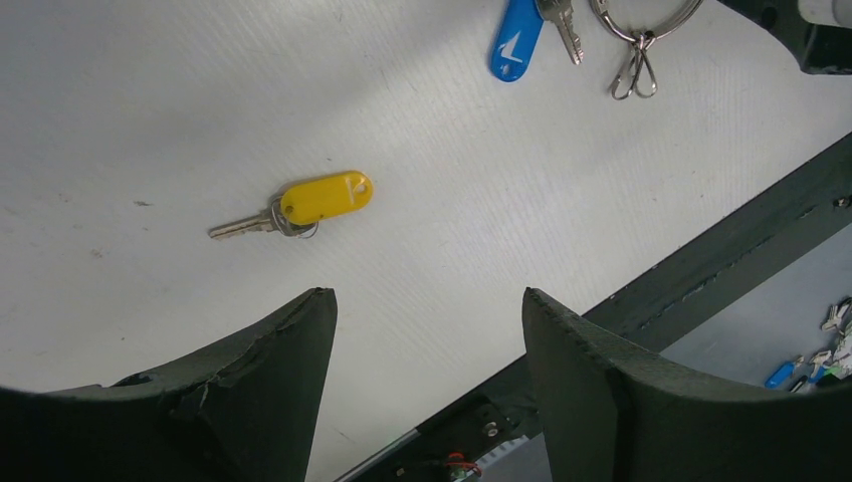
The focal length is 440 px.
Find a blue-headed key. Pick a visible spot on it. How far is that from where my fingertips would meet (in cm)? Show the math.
Where the fingertips would meet: pixel (427, 298), depth ≈ 14.9 cm
Blue-headed key: pixel (518, 32), depth ≈ 21.6 cm
Ahead = object depth - fingertip depth = 21.6 - 14.9 = 6.7 cm
Right of the fingertips ≈ 4.5 cm
Down from the fingertips ≈ -12.4 cm
Distance = sqrt(ahead^2 + right^2 + down^2) = sqrt(6.7^2 + 4.5^2 + (-12.4)^2) = 14.8 cm
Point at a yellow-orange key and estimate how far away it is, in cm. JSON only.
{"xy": [324, 198], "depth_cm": 23.0}
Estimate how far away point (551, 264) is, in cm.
32.3
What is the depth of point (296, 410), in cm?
10.8
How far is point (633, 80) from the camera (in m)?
0.261
